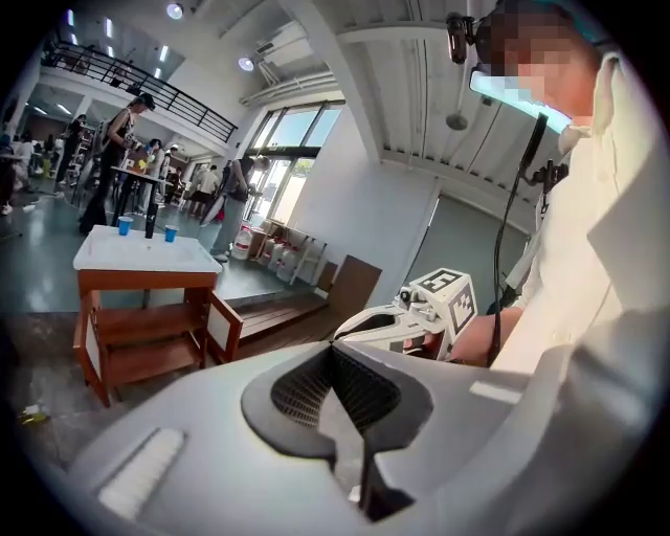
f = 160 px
Question: The point at x=455, y=191 vs the point at x=228, y=282: how much deeper into the scene is the first in m?
Answer: 0.47 metres, approximately.

Question: the point at x=342, y=243 or the point at x=267, y=335 nearer to camera
Answer: It looks like the point at x=267, y=335 is nearer.

Question: What is the Euclidean distance between the point at x=438, y=143 and the point at x=342, y=243 in m?
Answer: Straight line: 2.06 metres.

Question: Along the viewing direction, how far away is the point at x=219, y=206 in m?
Answer: About 1.56 metres from the camera.

Question: From the point at x=228, y=282, how far is the point at x=348, y=236 in m?
Answer: Close to 1.84 metres.

Question: Guess how far the point at x=438, y=143 is from the lens. Measure in m.
Answer: The point at x=438, y=143 sits about 1.59 metres away.

Question: how far away is the point at x=348, y=236 from the camera in this shot
Measure in m.
Answer: Somewhere near 2.56 metres.

